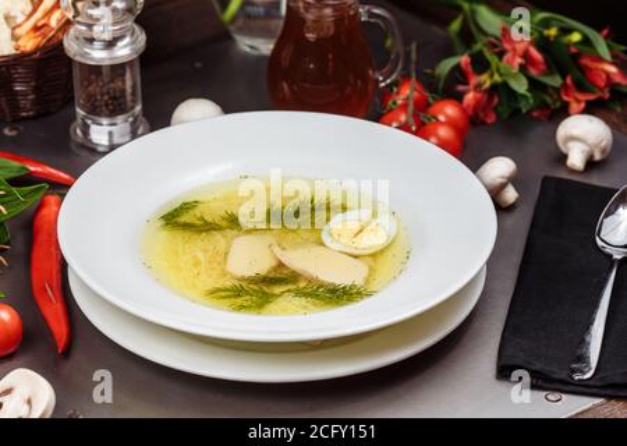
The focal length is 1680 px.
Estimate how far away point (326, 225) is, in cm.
113.9
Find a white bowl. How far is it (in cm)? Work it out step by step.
Position in the image: (301, 154)
Edges: (59, 220), (493, 216)
Span in the image = √((493 − 59)² + (220 − 216)²) = 434 px
Actual span ≈ 29.1 cm
Depth = focal length × actual span ÷ span in the image = 1680 × 29.1 ÷ 434 = 112.6 cm
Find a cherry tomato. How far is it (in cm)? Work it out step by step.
Position in the image: (443, 137)
Edges: (422, 127), (463, 147)
Span in the image = √((463 − 422)² + (147 − 127)²) = 46 px
Actual span ≈ 3.3 cm
Depth = focal length × actual span ÷ span in the image = 1680 × 3.3 ÷ 46 = 120.5 cm
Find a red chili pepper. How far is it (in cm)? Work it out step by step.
Position in the image: (49, 271)
Edges: (43, 197), (60, 353)
Span in the image = √((60 − 43)² + (353 − 197)²) = 157 px
Actual span ≈ 10.2 cm
Depth = focal length × actual span ÷ span in the image = 1680 × 10.2 ÷ 157 = 109.1 cm
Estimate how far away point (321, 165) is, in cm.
119.7
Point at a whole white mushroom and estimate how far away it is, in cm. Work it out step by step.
Position in the image: (584, 140)
Edges: (560, 149), (610, 130)
Span in the image = √((610 − 560)² + (149 − 130)²) = 53 px
Actual span ≈ 4.0 cm
Depth = focal length × actual span ÷ span in the image = 1680 × 4.0 ÷ 53 = 126.8 cm
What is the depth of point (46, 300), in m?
1.071
